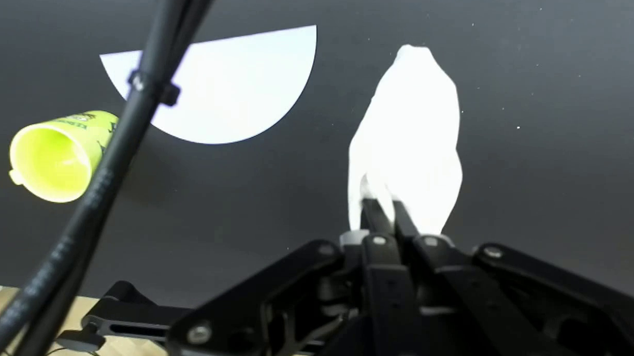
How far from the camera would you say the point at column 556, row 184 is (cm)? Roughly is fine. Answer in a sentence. The picture puts the point at column 556, row 184 at a depth of 47 centimeters.
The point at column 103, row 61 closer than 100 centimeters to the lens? Yes
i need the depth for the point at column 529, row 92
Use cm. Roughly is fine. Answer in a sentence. Seen from the camera, the point at column 529, row 92 lies at a depth of 44 centimeters.
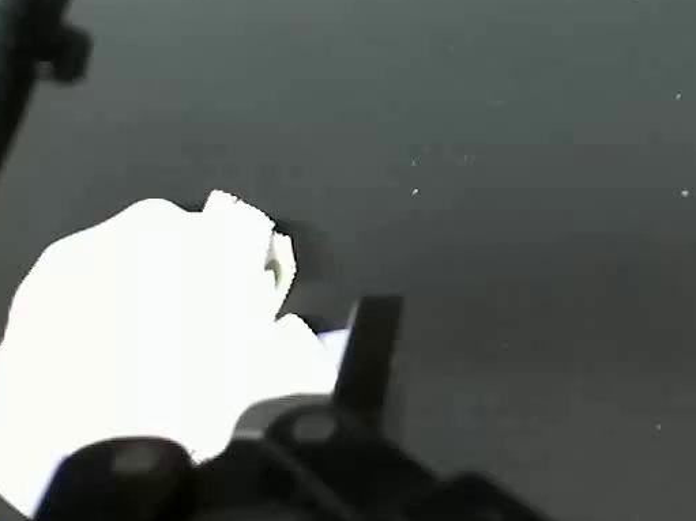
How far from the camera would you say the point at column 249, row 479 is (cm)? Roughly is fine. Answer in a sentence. The picture puts the point at column 249, row 479 at a depth of 12 centimeters.
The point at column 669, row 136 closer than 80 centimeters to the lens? Yes
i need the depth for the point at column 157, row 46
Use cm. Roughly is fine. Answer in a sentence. Seen from the camera, the point at column 157, row 46 lies at a depth of 47 centimeters.
